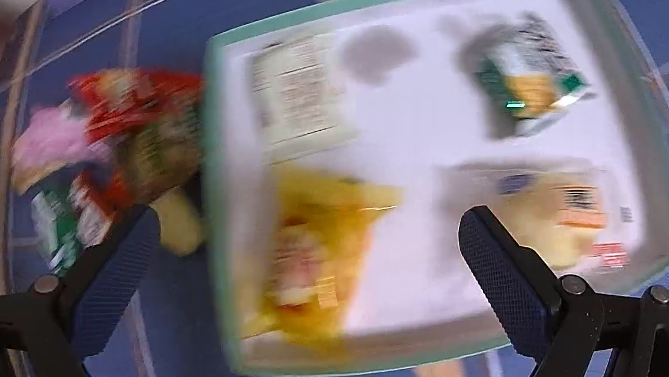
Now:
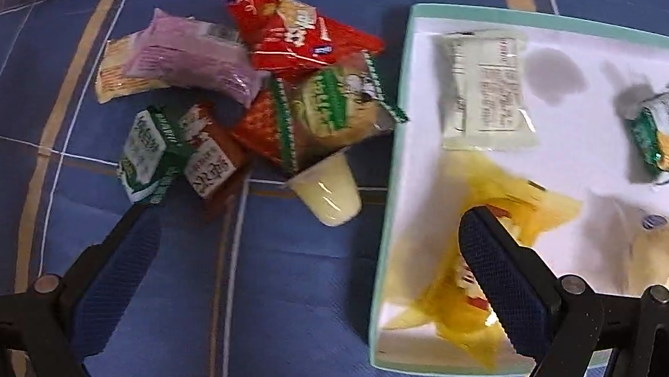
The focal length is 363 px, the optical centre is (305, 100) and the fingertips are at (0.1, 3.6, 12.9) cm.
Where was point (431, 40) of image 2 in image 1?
[244, 62]
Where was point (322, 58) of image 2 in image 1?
[148, 112]
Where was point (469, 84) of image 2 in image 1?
[271, 97]
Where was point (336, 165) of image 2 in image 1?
[171, 204]
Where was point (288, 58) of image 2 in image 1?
[115, 124]
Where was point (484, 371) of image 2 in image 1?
[344, 369]
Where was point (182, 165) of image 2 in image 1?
[74, 230]
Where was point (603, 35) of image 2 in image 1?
out of view
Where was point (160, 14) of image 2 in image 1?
[38, 108]
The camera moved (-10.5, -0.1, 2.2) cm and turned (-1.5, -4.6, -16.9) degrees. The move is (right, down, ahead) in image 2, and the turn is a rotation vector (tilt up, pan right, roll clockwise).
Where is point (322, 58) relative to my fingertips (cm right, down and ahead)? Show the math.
In image 1: (148, 112)
Lens distortion: too large to triangulate
Estimated depth ≈ 23.8 cm
Right of the camera = (x - centre x) × depth / focal length = (322 - 305) × 23.8 / 363 = 1.1 cm
Down from the camera = (y - centre y) × depth / focal length = (58 - 100) × 23.8 / 363 = -2.8 cm
Offset = (right, down, depth) - fingertips = (1.1, -2.8, 23.8) - (0.1, 3.6, 12.9) = (1.0, -6.4, 10.9) cm
Between the fingers? no
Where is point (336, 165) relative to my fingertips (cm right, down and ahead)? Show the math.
In image 1: (171, 204)
Lens distortion: too large to triangulate
Estimated depth ≈ 20.2 cm
Right of the camera = (x - centre x) × depth / focal length = (336 - 305) × 20.2 / 363 = 1.7 cm
Down from the camera = (y - centre y) × depth / focal length = (165 - 100) × 20.2 / 363 = 3.6 cm
Offset = (right, down, depth) - fingertips = (1.7, 3.6, 20.2) - (0.1, 3.6, 12.9) = (1.6, 0.0, 7.3) cm
Between the fingers? no
